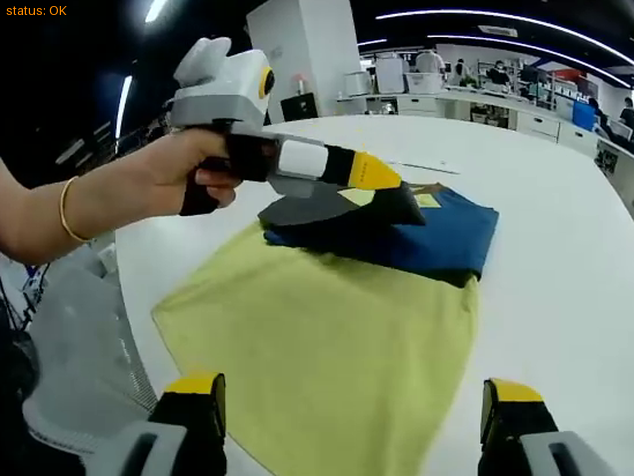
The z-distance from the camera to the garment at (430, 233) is 27.9 cm.
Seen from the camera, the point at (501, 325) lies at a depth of 16.2 cm.
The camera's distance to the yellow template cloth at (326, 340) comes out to 20.3 cm.
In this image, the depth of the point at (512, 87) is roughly 328.2 cm.
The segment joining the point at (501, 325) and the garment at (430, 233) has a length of 14.5 cm.
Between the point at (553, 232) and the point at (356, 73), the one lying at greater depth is the point at (356, 73).
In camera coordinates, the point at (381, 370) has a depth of 16.7 cm.
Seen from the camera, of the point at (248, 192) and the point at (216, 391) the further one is the point at (248, 192).
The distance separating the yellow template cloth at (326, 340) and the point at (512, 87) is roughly 623.9 cm.
